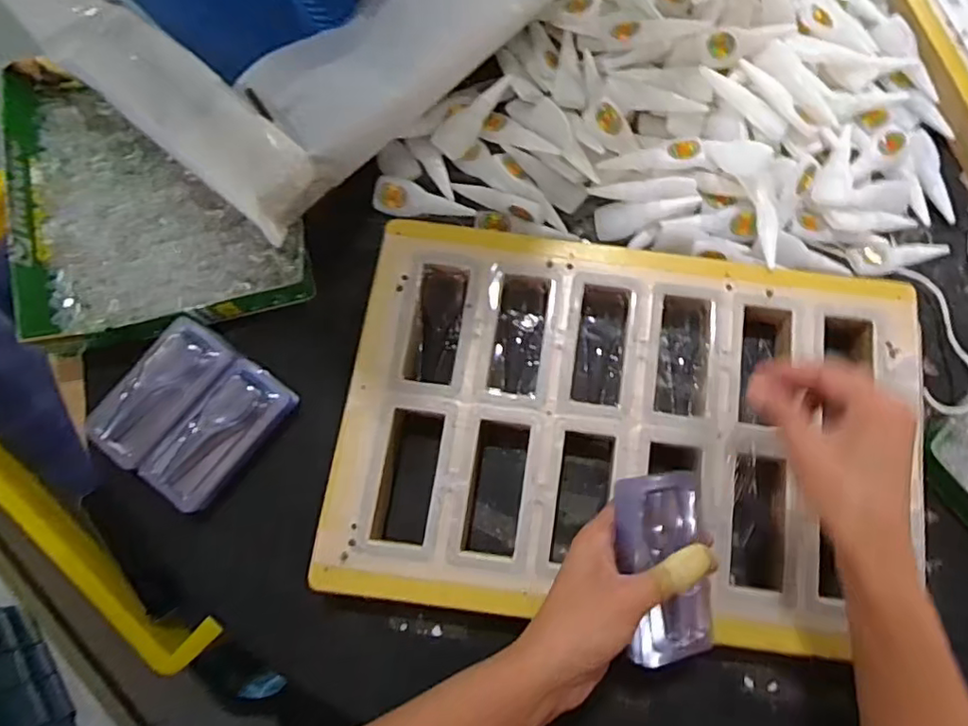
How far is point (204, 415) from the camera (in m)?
0.449
